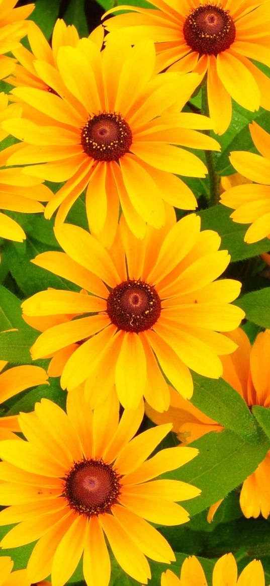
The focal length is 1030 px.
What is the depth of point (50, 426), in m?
0.351
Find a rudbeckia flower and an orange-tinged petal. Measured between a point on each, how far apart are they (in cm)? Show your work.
Rudbeckia flower: at (138, 310), depth ≈ 34.3 cm
Orange-tinged petal: at (67, 334), depth ≈ 34.1 cm
Gap in the image plane ≈ 2.5 cm
Depth gap = 34.3 - 34.1 = 0.2 cm
Distance = √(gap in the image plane² + depth gap²) = √(2.5² + 0.2²) = 2.5 cm
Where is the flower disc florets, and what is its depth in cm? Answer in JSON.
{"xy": [91, 487], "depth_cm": 34.9}
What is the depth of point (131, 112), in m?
0.358
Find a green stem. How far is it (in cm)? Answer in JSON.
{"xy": [209, 154], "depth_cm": 40.3}
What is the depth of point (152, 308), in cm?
34.7
